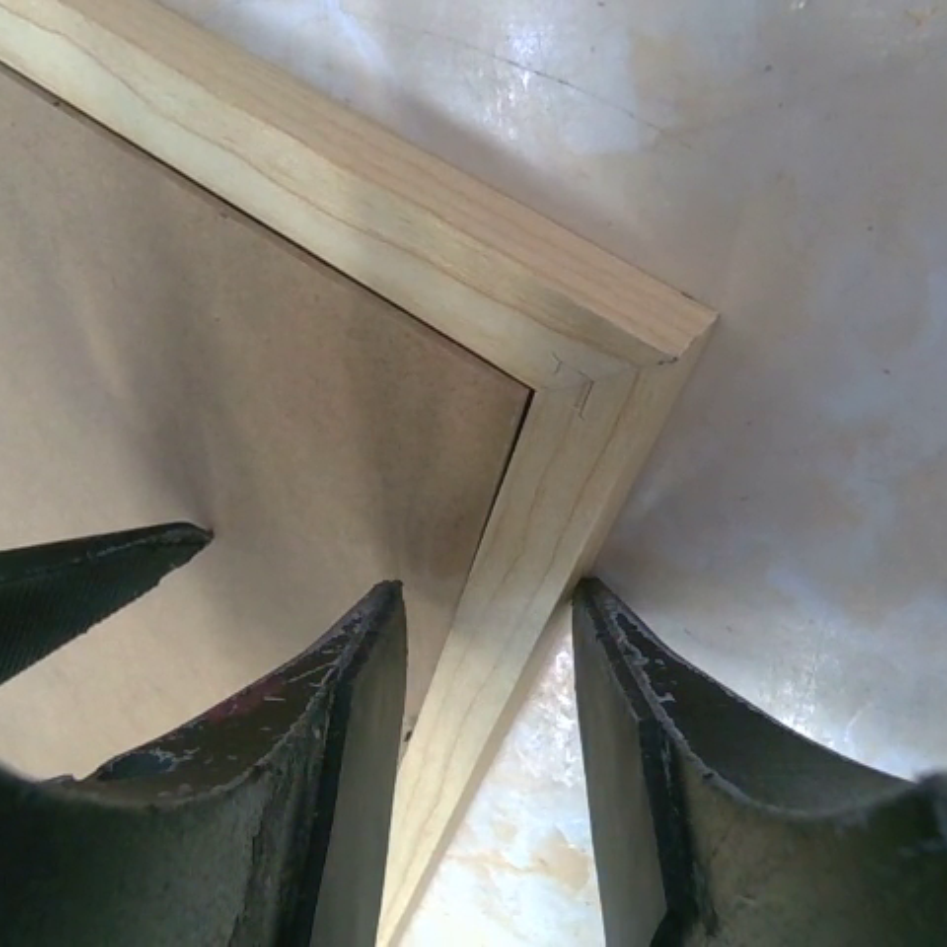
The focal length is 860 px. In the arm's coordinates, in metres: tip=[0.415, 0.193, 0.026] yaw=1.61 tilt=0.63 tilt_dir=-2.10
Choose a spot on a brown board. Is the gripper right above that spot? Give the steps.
Brown board: at (50, 356)
Spot straight below the gripper: (491, 596)
Offset right in the picture ≈ -0.117 m
Offset up in the picture ≈ 0.019 m
Picture right, in the arm's axes = (cos(yaw), sin(yaw)) = (cos(1.61), sin(1.61)) = (-0.039, 0.999)
Picture up, in the arm's axes = (-sin(yaw), cos(yaw)) = (-0.999, -0.039)
Move = offset right × picture right + offset up × picture up = -0.117 × (-0.039, 0.999) + 0.019 × (-0.999, -0.039) = (-0.014, -0.118) m
Goal = tip + move = (0.415, 0.193) + (-0.014, -0.118) = (0.401, 0.075) m
Length of the move = √((-0.014)² + (-0.118)²) = 0.119 m
Lined up (within 0.02 m)? 0.119 ≥ 0.02, so no
